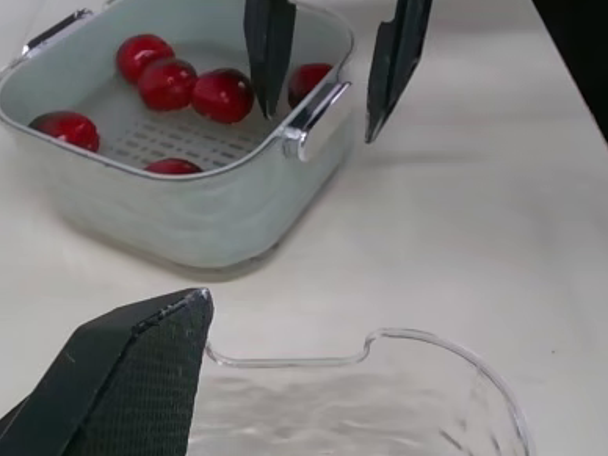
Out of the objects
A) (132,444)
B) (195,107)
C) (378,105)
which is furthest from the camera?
(195,107)

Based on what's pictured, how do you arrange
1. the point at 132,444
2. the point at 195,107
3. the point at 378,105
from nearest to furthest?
the point at 132,444 → the point at 378,105 → the point at 195,107

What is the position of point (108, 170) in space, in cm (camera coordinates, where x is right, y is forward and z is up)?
(-7.8, 25.8, 2.3)

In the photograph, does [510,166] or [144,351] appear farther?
[510,166]

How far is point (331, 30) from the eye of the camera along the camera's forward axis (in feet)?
1.081

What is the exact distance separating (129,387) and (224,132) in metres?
0.287

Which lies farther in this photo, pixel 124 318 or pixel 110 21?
pixel 110 21

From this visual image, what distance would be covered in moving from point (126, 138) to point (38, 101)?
45 mm

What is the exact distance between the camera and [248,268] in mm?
311

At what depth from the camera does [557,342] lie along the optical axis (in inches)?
10.50

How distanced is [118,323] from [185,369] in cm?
1.5

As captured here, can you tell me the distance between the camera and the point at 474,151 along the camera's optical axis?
360mm

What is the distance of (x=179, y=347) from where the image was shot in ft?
0.286

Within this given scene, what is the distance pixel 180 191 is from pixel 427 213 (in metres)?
0.138

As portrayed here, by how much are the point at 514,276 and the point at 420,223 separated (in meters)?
0.057

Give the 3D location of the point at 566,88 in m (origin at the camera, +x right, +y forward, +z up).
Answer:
(0.177, 0.404, 0.094)

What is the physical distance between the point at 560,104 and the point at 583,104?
0.016 metres

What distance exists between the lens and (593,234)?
31.2cm

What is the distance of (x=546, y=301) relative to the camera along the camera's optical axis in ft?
0.930

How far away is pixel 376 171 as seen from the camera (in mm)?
353

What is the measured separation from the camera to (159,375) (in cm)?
7.9

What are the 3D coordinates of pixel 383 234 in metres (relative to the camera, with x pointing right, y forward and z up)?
(0.042, 0.320, -0.003)

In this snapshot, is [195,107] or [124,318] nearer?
[124,318]
